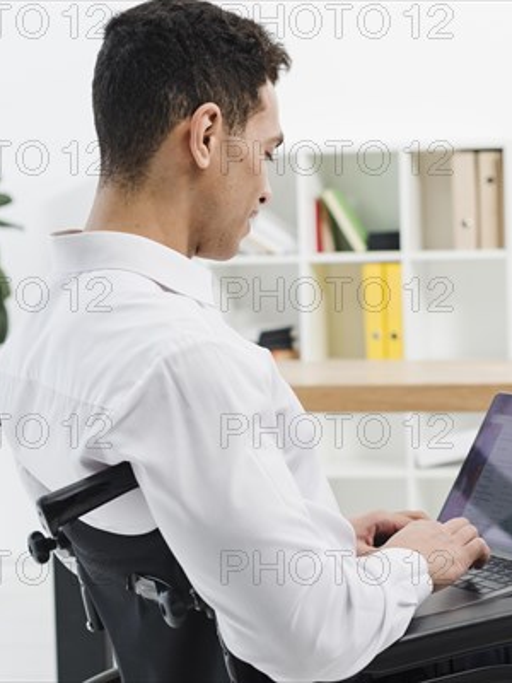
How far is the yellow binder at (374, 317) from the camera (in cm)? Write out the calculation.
Opposite edges: (375, 262), (374, 360)
Actual size ≈ 33.0 cm
Apparent size = √((375 - 374)² + (360 - 262)²) = 98 px
Focal length ≈ 1200 px
Distance = focal length × actual size / apparent size = 1200 × 33.0 / 98 = 404.1 cm
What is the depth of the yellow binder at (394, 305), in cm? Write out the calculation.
Opposite edges: (394, 262), (394, 360)
Actual size ≈ 32.9 cm
Apparent size = 360 - 262 = 98 px
Distance = focal length × actual size / apparent size = 1200 × 32.9 / 98 = 402.9 cm
